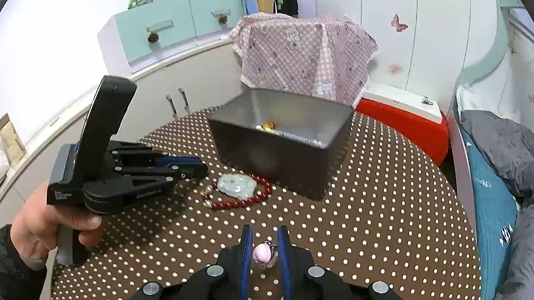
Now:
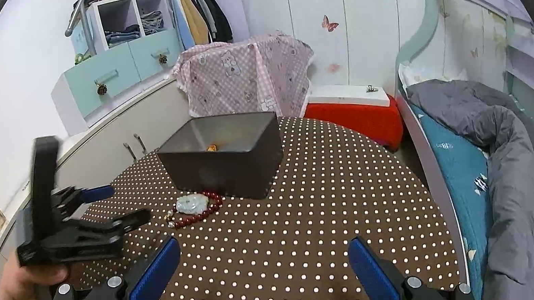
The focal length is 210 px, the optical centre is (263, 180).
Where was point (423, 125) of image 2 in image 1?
[469, 154]
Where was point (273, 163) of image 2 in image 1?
[336, 162]
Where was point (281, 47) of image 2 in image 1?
[347, 34]
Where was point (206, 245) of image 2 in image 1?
hidden
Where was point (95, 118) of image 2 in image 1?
[141, 65]
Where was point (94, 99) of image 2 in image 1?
[143, 46]
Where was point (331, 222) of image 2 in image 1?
[385, 248]
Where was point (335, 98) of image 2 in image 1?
[390, 99]
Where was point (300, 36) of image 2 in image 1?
[367, 28]
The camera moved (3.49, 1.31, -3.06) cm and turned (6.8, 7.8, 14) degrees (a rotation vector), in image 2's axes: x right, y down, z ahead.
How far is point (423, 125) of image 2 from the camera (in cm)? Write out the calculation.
In image 1: (469, 154)
Lens distortion: too large to triangulate
Estimated depth ≈ 79.8 cm
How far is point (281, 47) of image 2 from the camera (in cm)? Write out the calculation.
In image 1: (347, 34)
Lens distortion: too large to triangulate
Estimated depth ≈ 100.7 cm
